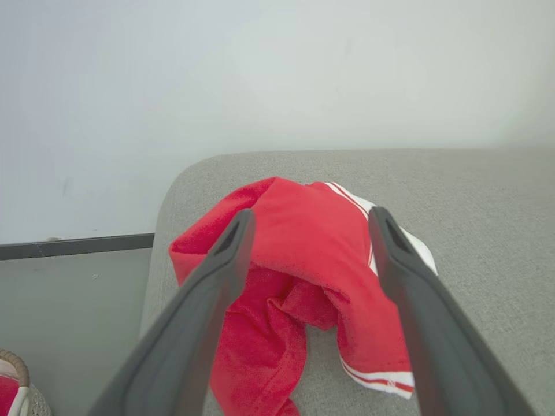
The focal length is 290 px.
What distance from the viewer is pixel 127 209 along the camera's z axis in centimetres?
64.1

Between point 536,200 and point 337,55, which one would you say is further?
point 337,55

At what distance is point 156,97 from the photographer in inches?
18.70

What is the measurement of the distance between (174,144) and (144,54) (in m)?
0.157

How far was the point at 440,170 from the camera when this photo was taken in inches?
15.70

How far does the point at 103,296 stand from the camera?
565mm

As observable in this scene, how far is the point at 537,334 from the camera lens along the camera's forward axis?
22.6 cm

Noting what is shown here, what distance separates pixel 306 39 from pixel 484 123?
422 mm

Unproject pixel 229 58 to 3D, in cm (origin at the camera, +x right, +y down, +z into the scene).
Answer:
(-7.4, -23.0, 44.2)

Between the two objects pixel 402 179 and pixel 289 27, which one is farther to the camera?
pixel 289 27

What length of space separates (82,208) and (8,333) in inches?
10.03

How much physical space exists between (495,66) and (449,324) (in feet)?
2.020

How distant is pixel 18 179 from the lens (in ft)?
1.829

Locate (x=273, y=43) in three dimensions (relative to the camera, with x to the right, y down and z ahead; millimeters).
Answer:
(-6, -250, 431)

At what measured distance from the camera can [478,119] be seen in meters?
0.559

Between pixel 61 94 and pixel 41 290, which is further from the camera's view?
pixel 41 290

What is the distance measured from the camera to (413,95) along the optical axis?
1.667ft
